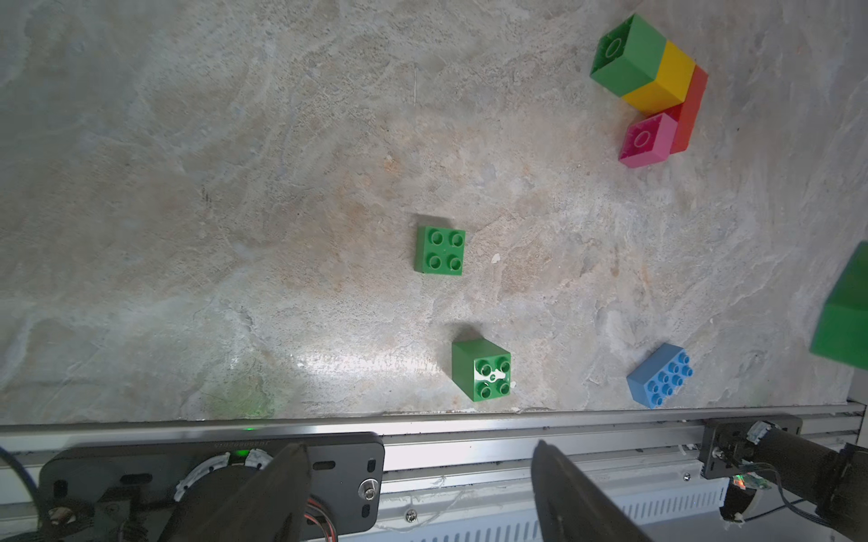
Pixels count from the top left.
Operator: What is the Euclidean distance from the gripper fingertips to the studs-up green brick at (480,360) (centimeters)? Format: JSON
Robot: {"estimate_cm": 13.0}
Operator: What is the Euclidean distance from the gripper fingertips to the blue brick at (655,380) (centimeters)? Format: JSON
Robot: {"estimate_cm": 32.3}
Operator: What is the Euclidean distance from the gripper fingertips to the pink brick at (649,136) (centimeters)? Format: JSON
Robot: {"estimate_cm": 30.8}
